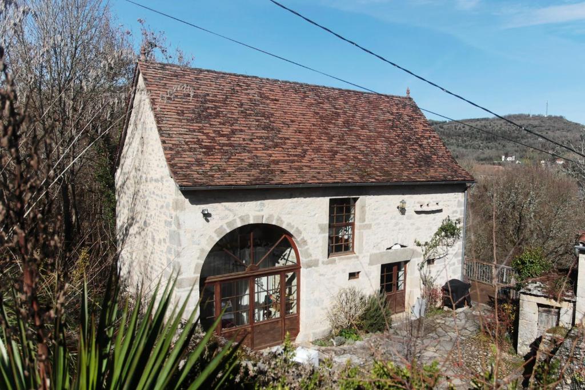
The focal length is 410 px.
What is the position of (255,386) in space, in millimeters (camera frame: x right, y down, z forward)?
(-408, 2126, 4539)

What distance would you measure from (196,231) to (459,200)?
27.3 ft

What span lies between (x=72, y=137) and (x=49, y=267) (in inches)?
422

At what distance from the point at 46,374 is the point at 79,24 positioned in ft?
39.2

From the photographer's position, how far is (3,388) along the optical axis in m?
3.12

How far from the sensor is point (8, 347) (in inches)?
115

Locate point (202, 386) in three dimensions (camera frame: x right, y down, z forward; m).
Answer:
(-0.83, 1.77, 3.77)

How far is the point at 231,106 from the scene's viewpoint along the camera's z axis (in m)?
10.4

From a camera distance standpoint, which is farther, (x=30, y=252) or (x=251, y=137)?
(x=251, y=137)

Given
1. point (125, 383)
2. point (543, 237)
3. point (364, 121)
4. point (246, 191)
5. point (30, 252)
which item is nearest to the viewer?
point (30, 252)

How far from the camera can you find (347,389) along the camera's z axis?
14.8 ft

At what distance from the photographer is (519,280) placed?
11.9 meters

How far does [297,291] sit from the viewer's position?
33.3ft

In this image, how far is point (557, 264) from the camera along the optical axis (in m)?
16.3

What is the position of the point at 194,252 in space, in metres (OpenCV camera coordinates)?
(-2.04, 1.20, 8.52)

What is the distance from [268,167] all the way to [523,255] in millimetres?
7953

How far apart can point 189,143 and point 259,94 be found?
315cm

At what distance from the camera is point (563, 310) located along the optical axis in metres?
9.06

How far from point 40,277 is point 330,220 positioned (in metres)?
6.50

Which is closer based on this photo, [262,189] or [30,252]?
[30,252]

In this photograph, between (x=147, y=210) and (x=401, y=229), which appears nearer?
(x=147, y=210)

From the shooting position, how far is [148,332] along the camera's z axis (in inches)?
140

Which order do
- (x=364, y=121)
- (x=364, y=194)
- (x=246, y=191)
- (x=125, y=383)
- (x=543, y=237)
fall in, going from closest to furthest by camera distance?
(x=125, y=383)
(x=246, y=191)
(x=364, y=194)
(x=364, y=121)
(x=543, y=237)
